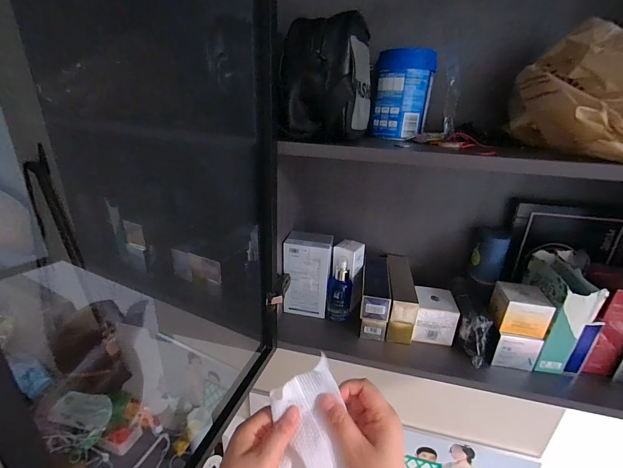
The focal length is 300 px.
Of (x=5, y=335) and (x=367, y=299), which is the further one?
(x=5, y=335)

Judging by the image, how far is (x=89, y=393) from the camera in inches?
43.81

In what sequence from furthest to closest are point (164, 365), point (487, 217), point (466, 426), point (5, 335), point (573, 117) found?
point (164, 365), point (5, 335), point (466, 426), point (487, 217), point (573, 117)

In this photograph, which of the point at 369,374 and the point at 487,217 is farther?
the point at 369,374

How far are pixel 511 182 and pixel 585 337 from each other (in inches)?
11.72

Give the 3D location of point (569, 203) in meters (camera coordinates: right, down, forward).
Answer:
(0.560, -0.066, 0.652)

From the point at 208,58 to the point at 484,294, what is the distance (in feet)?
2.565

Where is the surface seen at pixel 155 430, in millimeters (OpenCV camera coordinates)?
(-615, 774, 1186)

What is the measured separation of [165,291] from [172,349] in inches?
36.27

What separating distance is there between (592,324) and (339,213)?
50.3 centimetres

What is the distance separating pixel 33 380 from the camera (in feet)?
3.959

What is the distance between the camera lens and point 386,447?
11.69 inches

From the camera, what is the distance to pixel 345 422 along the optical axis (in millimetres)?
309

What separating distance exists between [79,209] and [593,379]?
3.850 ft

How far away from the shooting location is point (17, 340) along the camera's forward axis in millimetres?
1160

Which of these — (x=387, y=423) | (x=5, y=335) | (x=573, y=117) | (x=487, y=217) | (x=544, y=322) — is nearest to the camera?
(x=387, y=423)

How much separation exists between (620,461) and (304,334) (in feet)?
4.691

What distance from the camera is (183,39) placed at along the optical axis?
0.654 meters

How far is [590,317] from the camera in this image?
1.613 ft

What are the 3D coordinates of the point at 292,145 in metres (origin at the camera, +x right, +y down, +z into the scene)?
(-0.041, -0.188, 0.642)

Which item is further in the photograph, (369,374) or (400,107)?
(369,374)

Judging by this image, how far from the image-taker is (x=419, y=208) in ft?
2.347

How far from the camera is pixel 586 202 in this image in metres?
0.632
